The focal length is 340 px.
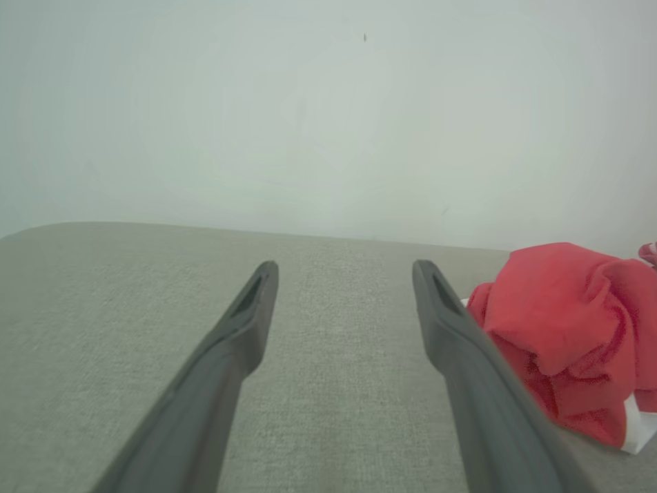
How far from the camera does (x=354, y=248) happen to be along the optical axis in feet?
1.330

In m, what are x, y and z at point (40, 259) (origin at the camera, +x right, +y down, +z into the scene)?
(-0.292, 0.014, 0.339)

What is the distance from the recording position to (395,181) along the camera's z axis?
0.569m

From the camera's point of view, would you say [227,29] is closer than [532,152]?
Yes

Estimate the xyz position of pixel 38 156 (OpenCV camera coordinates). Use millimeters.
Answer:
(-453, -141, 527)

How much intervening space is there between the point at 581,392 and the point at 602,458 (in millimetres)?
50

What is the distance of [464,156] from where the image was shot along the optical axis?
55.6 centimetres

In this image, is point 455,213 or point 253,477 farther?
point 455,213

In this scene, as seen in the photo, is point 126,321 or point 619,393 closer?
point 619,393

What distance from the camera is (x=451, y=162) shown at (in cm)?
56.0

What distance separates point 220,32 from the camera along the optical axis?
0.473 meters

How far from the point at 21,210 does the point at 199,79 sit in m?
0.380

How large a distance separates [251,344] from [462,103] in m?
0.555

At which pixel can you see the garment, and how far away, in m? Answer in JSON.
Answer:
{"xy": [590, 329], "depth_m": 0.179}

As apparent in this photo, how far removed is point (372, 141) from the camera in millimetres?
541

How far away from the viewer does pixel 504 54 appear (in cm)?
49.6

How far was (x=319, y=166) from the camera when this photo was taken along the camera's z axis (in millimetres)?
553

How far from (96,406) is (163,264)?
0.163m
